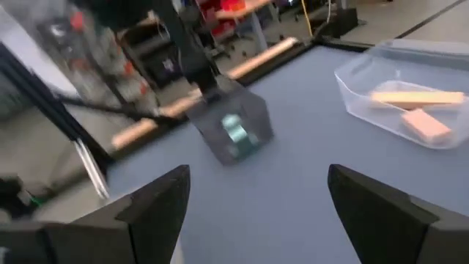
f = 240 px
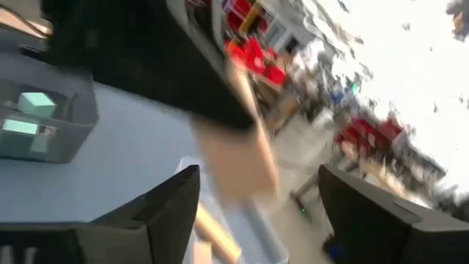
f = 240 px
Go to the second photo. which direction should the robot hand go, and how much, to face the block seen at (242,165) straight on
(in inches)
left 0.3 in; up 0.2 in
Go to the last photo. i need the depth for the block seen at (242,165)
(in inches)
4.2 in
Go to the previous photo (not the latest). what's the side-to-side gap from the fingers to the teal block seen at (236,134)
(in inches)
left 0.4 in
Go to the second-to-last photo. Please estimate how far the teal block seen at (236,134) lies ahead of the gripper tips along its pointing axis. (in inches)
12.2 in
